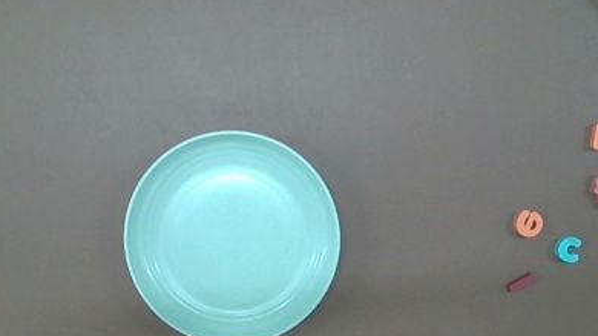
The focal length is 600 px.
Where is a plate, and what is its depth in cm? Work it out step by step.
Pixel: (232, 224)
Edge pixels: (124, 238), (339, 238)
Apparent span = 339 - 124 = 215 px
True span ~ 19.7 cm
Distance from the camera = focal length * true span / apparent span = 600 * 19.7 / 215 = 55.0 cm
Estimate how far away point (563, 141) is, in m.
0.562
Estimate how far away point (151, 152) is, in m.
0.559
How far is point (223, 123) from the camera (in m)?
0.557
